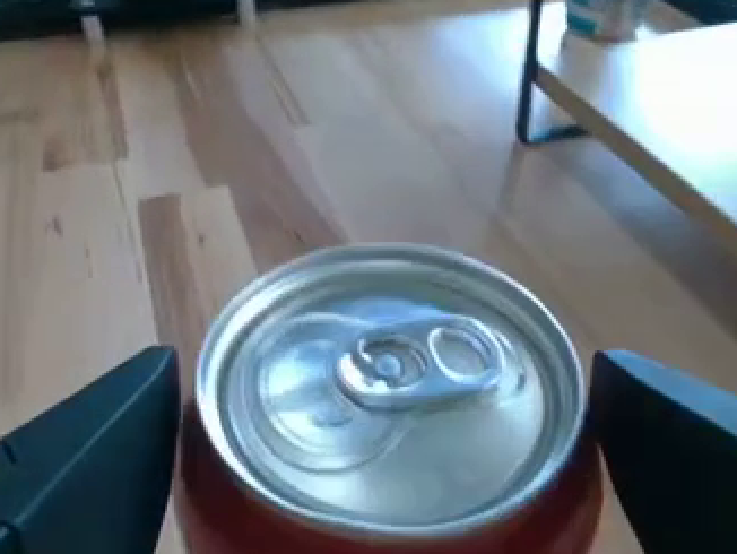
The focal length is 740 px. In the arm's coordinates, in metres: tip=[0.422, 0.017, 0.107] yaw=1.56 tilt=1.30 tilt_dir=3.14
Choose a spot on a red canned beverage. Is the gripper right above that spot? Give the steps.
Red canned beverage: pixel (387, 496)
Spot straight below the gripper: (401, 378)
Error right in the image ≈ -0.004 m
Error up in the image ≈ -0.023 m
Image right, in the arm's axes = (cos(yaw), sin(yaw)) = (cos(1.56), sin(1.56)) = (0.011, 1.000)
Image up, in the arm's axes = (-sin(yaw), cos(yaw)) = (-1.000, 0.011)
Move = error right × image right + error up × image up = -0.004 × (0.011, 1.000) + (-0.023) × (-1.000, 0.011) = (0.023, -0.004) m
Target = tip + move = (0.422, 0.017) + (0.023, -0.004) = (0.445, 0.013) m
Length of the move = √(0.023² + (-0.004)²) = 0.023 m
Lined up (within 0.02 m)? 0.023 ≥ 0.02, so no
